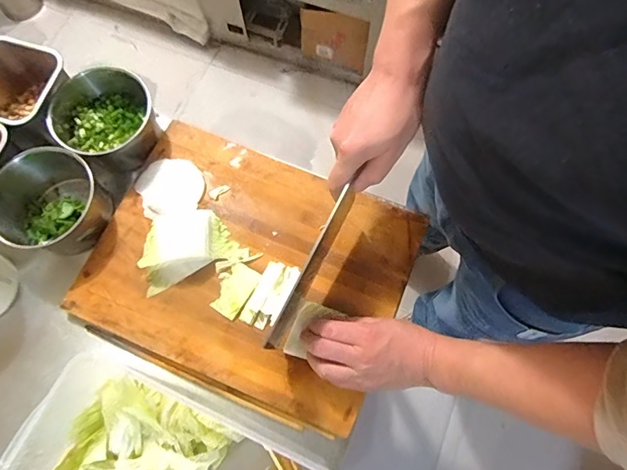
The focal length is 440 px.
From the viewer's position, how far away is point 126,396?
502mm

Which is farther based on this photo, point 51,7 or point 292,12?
point 51,7

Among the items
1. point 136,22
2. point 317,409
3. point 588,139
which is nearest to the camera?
point 588,139

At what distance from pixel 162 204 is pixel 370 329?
330 millimetres

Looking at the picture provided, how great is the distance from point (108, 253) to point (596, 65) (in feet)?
1.900

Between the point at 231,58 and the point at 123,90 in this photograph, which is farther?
the point at 231,58

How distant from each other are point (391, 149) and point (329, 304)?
0.748 feet

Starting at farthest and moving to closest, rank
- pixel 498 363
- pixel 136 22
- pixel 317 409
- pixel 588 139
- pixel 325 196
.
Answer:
pixel 136 22 > pixel 325 196 > pixel 317 409 > pixel 498 363 > pixel 588 139

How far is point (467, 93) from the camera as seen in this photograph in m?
0.308

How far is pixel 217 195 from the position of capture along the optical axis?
61.1 centimetres

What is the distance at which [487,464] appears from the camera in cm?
124.3

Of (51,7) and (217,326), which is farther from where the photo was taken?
(51,7)

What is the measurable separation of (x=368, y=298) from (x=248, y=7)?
1.363 metres

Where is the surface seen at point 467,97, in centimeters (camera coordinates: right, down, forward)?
(11.1, -9.9, 30.9)

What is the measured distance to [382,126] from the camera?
428 millimetres

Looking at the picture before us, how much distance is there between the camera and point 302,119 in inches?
65.79

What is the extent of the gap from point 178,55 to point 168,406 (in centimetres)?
155.0

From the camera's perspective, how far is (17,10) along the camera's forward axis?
1785 mm

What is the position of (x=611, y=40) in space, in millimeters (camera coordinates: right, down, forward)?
(133, -87, 189)

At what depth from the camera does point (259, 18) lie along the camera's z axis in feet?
5.259

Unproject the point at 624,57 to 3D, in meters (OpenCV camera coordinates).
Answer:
(0.135, -0.077, 0.184)

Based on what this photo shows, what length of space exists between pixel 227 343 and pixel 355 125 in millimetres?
313

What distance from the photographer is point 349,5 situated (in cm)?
132.1
